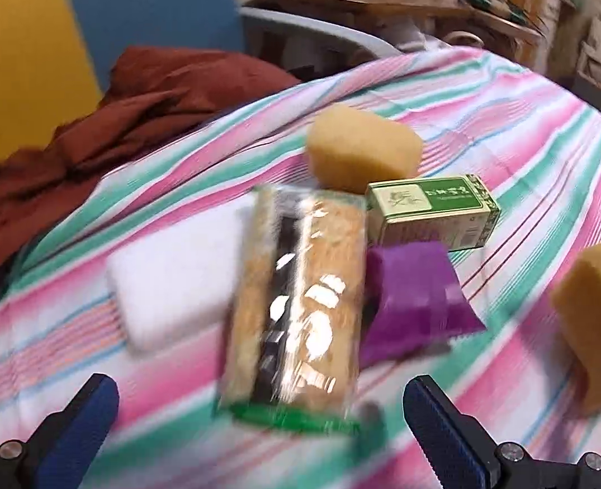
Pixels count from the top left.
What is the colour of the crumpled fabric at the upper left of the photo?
The crumpled fabric is rust-brown.
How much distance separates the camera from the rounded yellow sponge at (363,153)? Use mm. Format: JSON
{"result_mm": 187}
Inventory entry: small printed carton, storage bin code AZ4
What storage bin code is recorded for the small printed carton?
AZ4
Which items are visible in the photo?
Clear-wrapped packet, small carton, pouch, white block, tan blocks, striped cloth, crumpled fabric
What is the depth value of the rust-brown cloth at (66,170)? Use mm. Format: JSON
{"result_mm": 209}
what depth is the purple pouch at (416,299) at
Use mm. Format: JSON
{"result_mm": 129}
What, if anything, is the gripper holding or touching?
The gripper does not appear to be holding anything, as its fingers are open.
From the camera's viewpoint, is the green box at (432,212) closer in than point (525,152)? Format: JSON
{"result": true}
